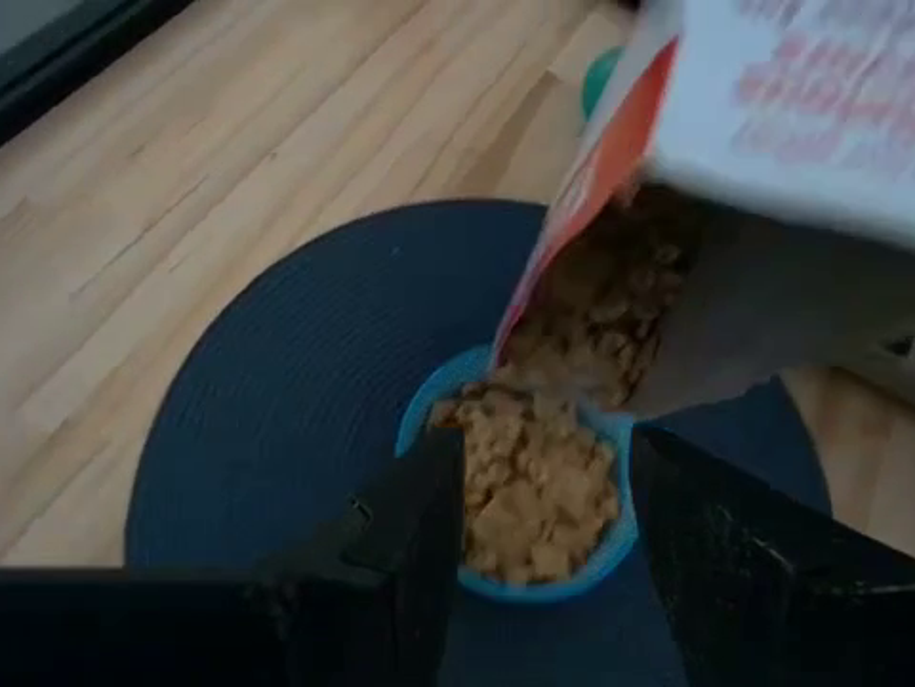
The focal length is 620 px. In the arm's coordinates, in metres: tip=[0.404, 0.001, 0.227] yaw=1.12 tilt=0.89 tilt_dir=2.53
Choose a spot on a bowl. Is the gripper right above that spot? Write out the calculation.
Bowl: pixel (416, 415)
Going straight down, the gripper lands at: (434, 615)
Error right in the image ≈ -0.018 m
Error up in the image ≈ 0.080 m
Image right, in the arm's axes = (cos(yaw), sin(yaw)) = (cos(1.12), sin(1.12)) = (0.436, 0.900)
Image up, in the arm's axes = (-sin(yaw), cos(yaw)) = (-0.900, 0.436)
Move = error right × image right + error up × image up = -0.018 × (0.436, 0.900) + 0.080 × (-0.900, 0.436) = (-0.080, 0.019) m
Target = tip + move = (0.404, 0.001) + (-0.080, 0.019) = (0.324, 0.020) m
Distance to move = √((-0.080)² + 0.019²) = 0.082 m
Lined up (within 0.02 m)? 0.082 ≥ 0.02, so no
